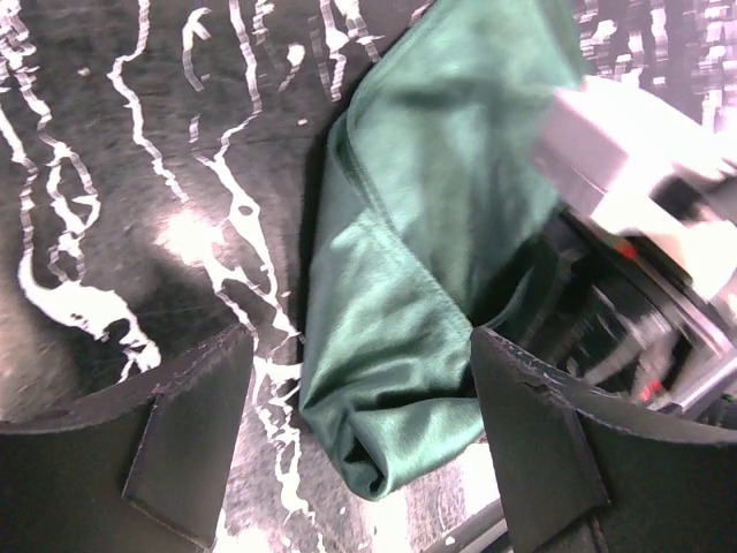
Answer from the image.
For this image, is the spot at (242, 304) less than 8 cm away from the camera? No.
Determine whether the spot at (365, 228) is positioned farther from the camera than the spot at (183, 376). Yes.
Looking at this photo, is the spot at (401, 309) or the spot at (112, 262) farther from where the picture was taken? spot at (401, 309)
Find the distance between the spot at (501, 288) and the spot at (401, 309). Use cm. Leave out the unit. 8.4
Depth to the spot at (501, 288), please. Use cm. Leave out the unit. 25.7
